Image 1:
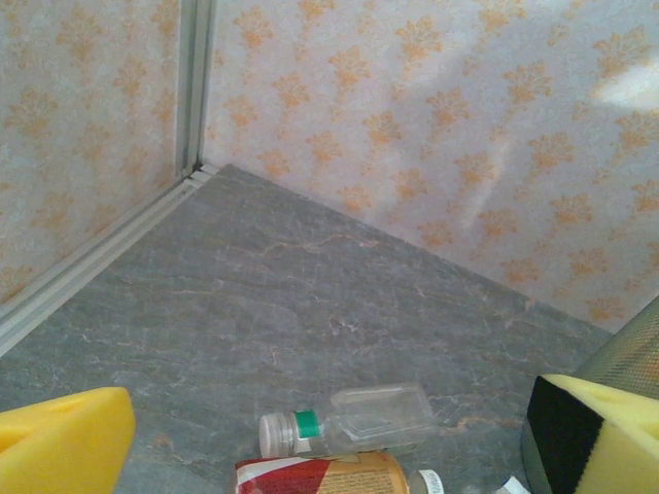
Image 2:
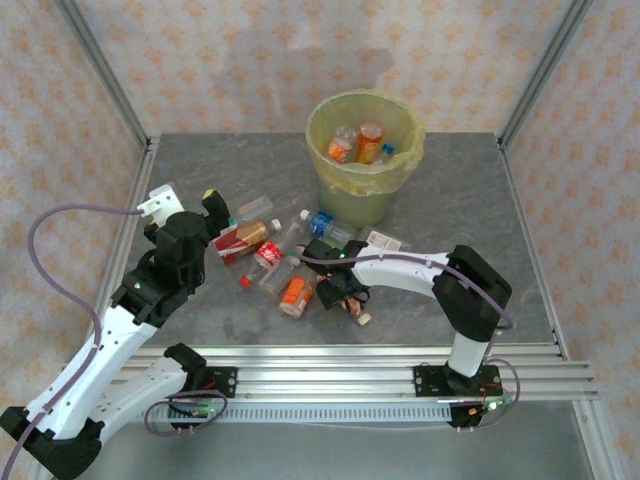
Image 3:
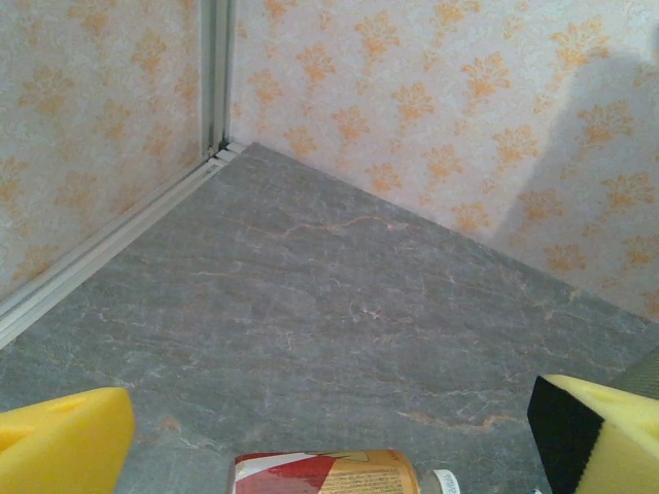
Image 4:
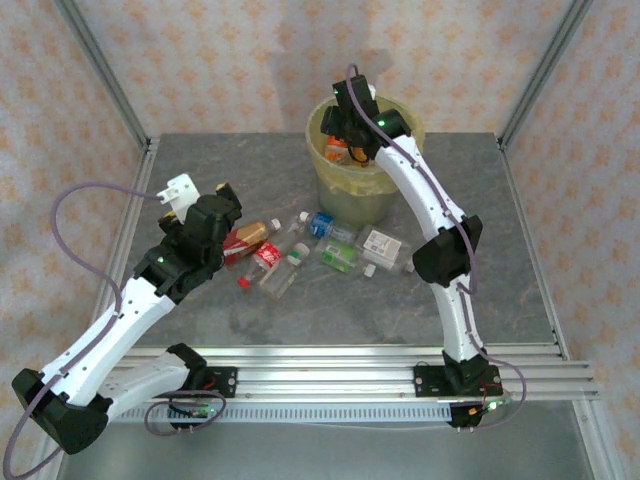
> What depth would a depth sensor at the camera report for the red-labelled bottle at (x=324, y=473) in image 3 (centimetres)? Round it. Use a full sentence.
The red-labelled bottle at (x=324, y=473) in image 3 is at a depth of 29 cm.
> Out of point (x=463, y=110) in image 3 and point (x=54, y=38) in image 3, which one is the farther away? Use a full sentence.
Checking point (x=463, y=110) in image 3 against point (x=54, y=38) in image 3, the farther from the camera turns out to be point (x=463, y=110) in image 3.
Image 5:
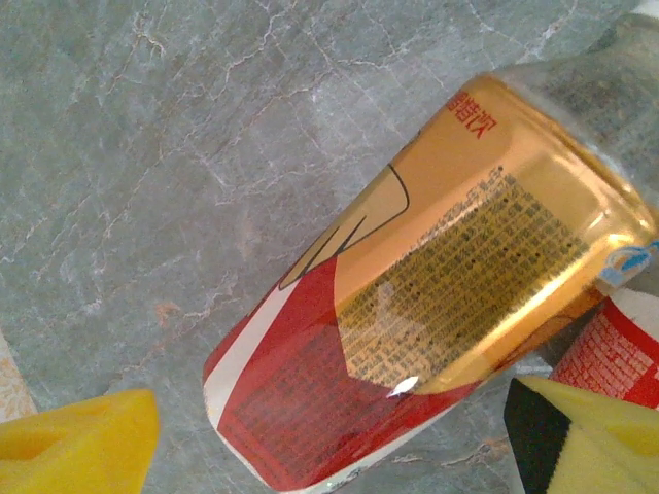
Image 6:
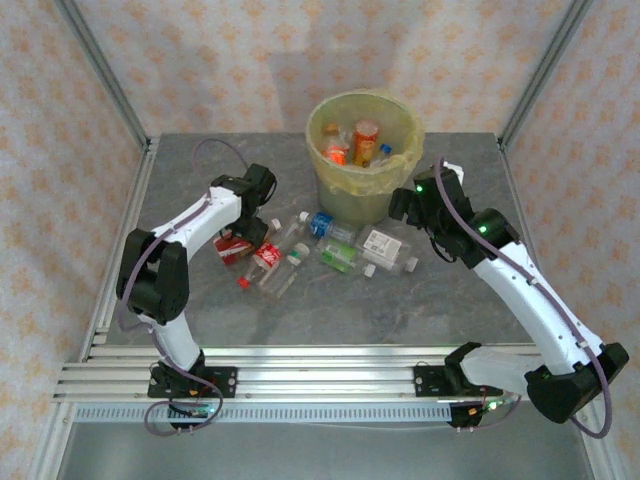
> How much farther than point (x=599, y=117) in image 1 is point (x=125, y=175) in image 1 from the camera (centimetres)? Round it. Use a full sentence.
The difference in camera distance, point (x=125, y=175) in image 1 minus point (x=599, y=117) in image 1, is 9 cm.
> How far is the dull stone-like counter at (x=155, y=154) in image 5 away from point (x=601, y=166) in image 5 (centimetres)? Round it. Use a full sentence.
From the dull stone-like counter at (x=155, y=154) in image 5 to point (x=601, y=166) in image 5 it is 19 cm.
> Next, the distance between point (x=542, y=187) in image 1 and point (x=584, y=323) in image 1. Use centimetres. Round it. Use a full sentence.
The segment joining point (x=542, y=187) in image 1 and point (x=584, y=323) in image 1 has a length of 25 cm.
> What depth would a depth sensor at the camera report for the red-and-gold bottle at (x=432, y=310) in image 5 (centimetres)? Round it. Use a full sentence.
The red-and-gold bottle at (x=432, y=310) in image 5 is at a depth of 10 cm.
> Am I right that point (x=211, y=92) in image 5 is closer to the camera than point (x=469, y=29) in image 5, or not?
nope
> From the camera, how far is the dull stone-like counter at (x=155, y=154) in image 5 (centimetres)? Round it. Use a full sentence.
From where the picture was taken, the dull stone-like counter at (x=155, y=154) in image 5 is about 20 cm away.
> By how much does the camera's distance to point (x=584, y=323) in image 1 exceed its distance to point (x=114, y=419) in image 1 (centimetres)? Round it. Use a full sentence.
Depth-wise, point (x=584, y=323) in image 1 exceeds point (x=114, y=419) in image 1 by 56 cm.
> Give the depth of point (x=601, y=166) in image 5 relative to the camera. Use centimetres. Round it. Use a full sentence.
From the lens, point (x=601, y=166) in image 5 is about 8 cm away.
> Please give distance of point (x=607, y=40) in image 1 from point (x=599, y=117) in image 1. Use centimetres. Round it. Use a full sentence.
The distance separating point (x=607, y=40) in image 1 and point (x=599, y=117) in image 1 is roughly 9 cm.
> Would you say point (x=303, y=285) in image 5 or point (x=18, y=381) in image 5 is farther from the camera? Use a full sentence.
Of point (x=303, y=285) in image 5 and point (x=18, y=381) in image 5, the more remote from the camera is point (x=18, y=381) in image 5.
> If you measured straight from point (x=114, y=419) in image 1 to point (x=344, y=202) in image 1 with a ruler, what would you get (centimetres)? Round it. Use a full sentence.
From point (x=114, y=419) in image 1 to point (x=344, y=202) in image 1 it is 59 cm.
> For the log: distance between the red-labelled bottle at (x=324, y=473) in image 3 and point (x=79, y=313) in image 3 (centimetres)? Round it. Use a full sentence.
Going straight from the red-labelled bottle at (x=324, y=473) in image 3 to point (x=79, y=313) in image 3 covers 29 cm.
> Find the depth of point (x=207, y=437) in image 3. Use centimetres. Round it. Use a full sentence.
The camera sees point (x=207, y=437) in image 3 at a depth of 35 cm.
